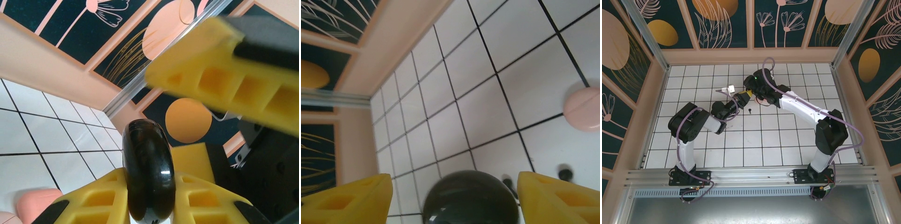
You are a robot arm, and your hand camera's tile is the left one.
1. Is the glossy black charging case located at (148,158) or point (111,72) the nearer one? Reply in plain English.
When the glossy black charging case located at (148,158) and point (111,72) are compared by distance to the camera, the closer is the glossy black charging case located at (148,158).
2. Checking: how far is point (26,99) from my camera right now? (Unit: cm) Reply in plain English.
In camera coordinates, point (26,99) has a depth of 39.8 cm.
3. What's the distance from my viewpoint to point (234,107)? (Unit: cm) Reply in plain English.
The picture puts point (234,107) at a depth of 6.6 cm.
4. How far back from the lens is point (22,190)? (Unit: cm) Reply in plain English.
In camera coordinates, point (22,190) has a depth of 24.2 cm.
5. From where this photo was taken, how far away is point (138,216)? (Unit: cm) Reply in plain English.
Measured from the camera, point (138,216) is 7.3 cm away.
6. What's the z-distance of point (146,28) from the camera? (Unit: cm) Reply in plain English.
The distance from the camera to point (146,28) comes out to 60.6 cm.
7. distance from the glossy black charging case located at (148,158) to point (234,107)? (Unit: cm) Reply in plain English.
The distance separating the glossy black charging case located at (148,158) and point (234,107) is roughly 3.6 cm.
